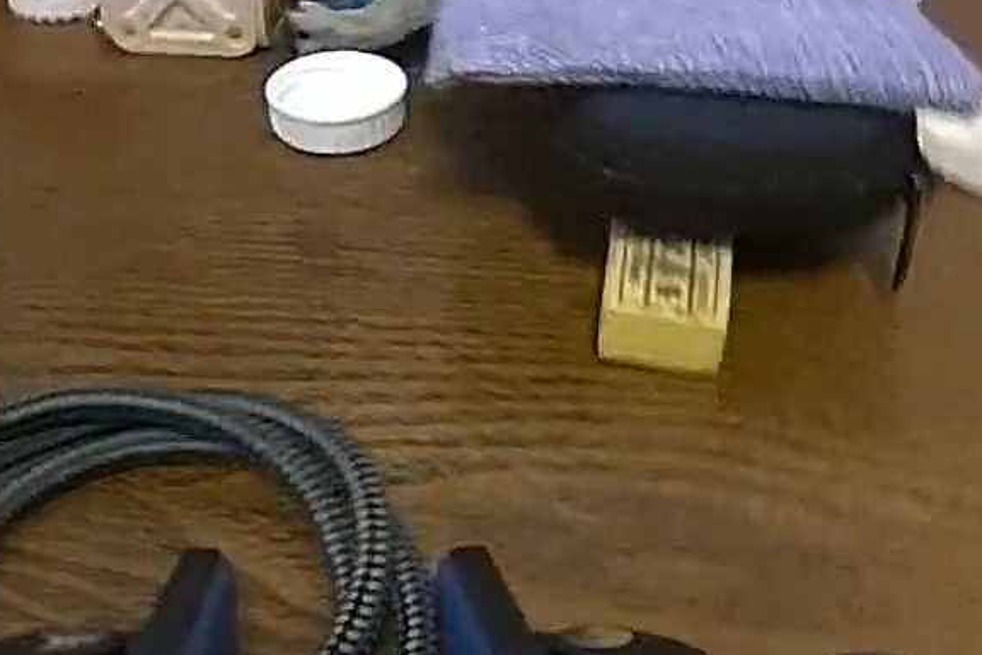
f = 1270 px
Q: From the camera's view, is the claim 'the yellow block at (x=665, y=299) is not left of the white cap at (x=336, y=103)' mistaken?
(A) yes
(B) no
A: B
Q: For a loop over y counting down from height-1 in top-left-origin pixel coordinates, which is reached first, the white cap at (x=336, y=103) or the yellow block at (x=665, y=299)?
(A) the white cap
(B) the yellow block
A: B
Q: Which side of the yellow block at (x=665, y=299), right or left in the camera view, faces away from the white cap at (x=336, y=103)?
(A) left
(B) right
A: B
